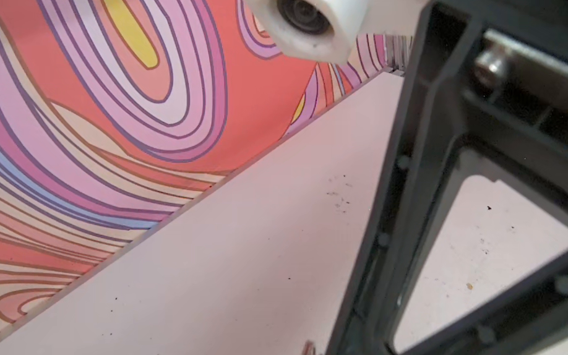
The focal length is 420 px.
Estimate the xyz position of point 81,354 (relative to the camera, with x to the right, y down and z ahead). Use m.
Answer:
(-0.214, 0.182, 0.493)

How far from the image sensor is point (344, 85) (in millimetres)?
802

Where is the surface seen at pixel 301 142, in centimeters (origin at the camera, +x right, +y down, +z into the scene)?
(3.4, -5.3, 69.4)

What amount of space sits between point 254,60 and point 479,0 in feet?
2.026

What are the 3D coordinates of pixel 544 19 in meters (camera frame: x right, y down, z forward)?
(0.046, -0.026, 0.068)

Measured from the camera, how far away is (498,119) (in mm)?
73

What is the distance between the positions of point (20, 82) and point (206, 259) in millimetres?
271

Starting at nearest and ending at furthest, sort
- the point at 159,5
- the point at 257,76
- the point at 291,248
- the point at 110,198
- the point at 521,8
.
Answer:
the point at 521,8 < the point at 291,248 < the point at 159,5 < the point at 110,198 < the point at 257,76

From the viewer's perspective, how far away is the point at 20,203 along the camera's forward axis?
54.8 cm

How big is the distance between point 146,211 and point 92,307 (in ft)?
0.483

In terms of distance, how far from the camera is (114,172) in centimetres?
60.1

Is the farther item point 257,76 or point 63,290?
point 257,76

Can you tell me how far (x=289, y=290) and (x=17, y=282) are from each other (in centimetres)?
34.3

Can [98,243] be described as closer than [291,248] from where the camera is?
No

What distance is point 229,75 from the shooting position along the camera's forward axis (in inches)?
25.84

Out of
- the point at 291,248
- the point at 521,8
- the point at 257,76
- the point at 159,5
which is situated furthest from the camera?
the point at 257,76

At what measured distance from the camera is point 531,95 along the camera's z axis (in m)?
0.072

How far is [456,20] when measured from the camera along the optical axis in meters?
0.079

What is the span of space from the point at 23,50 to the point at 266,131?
0.337m

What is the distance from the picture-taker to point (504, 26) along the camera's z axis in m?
0.071

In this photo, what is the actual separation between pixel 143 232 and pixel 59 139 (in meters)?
0.164

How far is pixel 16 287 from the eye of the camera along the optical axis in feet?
1.878

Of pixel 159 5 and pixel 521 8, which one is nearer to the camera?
pixel 521 8
